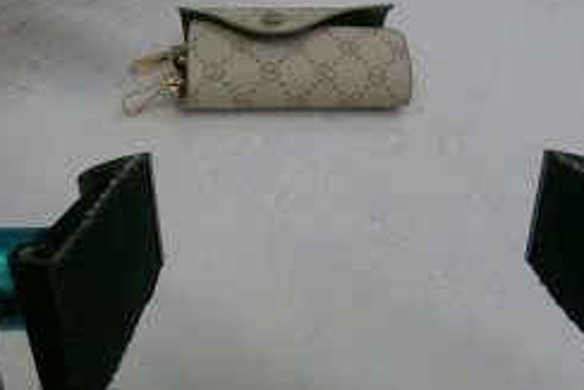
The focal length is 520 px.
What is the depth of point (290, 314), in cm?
16.7
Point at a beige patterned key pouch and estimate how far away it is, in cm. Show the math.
Position in the image: (264, 58)
Edges: (136, 61), (407, 56)
Size in pixels = √((407 - 136)² + (61 - 56)²) = 271 px
Actual size ≈ 12.9 cm
Depth = focal length × actual size / size in pixels = 520 × 12.9 / 271 = 24.8 cm
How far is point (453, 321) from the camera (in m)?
0.168
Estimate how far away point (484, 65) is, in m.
0.279
